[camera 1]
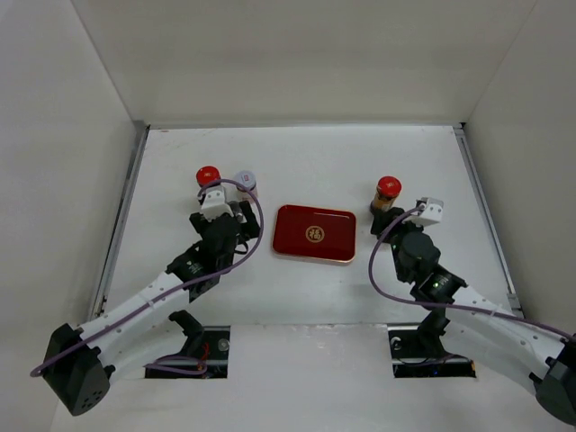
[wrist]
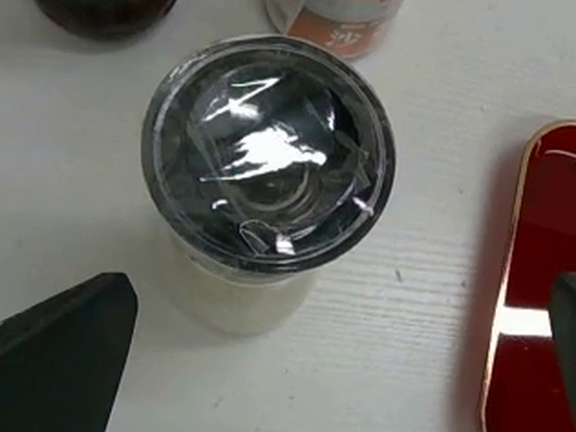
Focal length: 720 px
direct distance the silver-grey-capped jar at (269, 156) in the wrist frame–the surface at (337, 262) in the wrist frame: 12 cm.
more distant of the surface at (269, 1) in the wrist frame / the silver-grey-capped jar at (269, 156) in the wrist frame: The surface at (269, 1) in the wrist frame.
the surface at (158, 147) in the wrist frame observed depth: 19 cm.
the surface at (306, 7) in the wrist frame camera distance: 30 cm.
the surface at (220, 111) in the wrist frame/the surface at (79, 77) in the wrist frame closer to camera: The surface at (220, 111) in the wrist frame.
